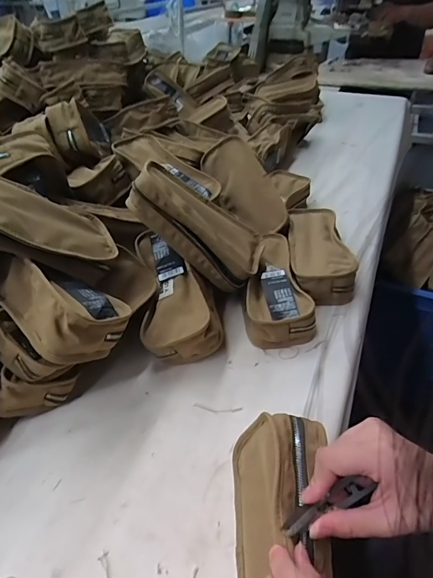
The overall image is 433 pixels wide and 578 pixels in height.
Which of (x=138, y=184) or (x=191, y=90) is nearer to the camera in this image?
(x=138, y=184)

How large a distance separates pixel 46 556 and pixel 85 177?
18.80 inches

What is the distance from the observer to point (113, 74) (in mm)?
920

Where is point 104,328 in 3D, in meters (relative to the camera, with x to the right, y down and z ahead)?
(-0.107, 0.038, 0.369)

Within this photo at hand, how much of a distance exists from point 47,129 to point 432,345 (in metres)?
1.045

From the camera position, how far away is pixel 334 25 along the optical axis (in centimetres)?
161.0

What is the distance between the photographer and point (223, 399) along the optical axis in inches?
17.14

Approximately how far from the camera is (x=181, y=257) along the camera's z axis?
1.601 ft

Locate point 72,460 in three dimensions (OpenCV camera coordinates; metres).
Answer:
(-0.144, 0.172, 0.388)

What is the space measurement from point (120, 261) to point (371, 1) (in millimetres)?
1642

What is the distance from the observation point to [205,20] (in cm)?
216.3

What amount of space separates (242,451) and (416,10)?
1779mm

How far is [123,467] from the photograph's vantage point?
381 mm

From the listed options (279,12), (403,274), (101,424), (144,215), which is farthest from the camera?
(279,12)

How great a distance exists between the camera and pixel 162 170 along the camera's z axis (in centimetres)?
51.1

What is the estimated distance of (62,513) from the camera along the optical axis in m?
0.351

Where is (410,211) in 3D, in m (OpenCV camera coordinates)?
(0.673, -0.270, 1.343)

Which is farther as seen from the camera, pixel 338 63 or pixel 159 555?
pixel 338 63

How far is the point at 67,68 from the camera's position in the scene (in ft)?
2.970

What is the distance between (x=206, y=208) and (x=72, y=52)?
2.166 ft

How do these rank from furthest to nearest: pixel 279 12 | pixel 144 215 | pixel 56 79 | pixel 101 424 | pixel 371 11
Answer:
pixel 279 12
pixel 371 11
pixel 56 79
pixel 144 215
pixel 101 424

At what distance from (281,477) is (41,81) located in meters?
0.997
